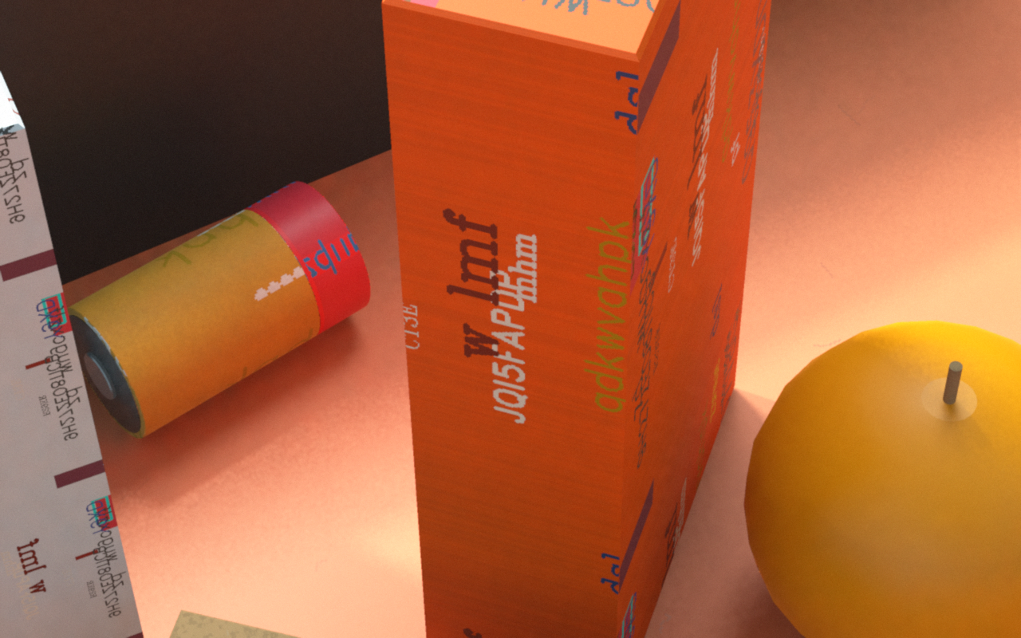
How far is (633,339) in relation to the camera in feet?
1.358

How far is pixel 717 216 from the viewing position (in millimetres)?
471

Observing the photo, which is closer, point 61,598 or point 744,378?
point 61,598

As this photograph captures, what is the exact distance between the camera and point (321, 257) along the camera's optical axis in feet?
1.804

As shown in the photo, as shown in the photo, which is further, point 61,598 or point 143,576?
point 143,576

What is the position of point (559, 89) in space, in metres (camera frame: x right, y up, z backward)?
(0.007, 0.034, -0.369)

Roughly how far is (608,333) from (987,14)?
0.869ft

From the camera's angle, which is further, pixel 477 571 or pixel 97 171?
pixel 97 171

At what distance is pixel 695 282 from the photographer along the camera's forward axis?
465 mm

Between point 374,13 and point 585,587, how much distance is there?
166 millimetres

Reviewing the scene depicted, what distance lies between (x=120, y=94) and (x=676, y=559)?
6.28 inches

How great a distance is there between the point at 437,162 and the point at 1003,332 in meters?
0.221

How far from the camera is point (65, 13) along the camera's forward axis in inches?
20.67

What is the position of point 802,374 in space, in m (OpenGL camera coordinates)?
(0.058, -0.011, -0.495)

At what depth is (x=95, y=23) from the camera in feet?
1.743

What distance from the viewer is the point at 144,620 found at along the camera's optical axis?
52.4 cm

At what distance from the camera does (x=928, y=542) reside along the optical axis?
1.522 ft

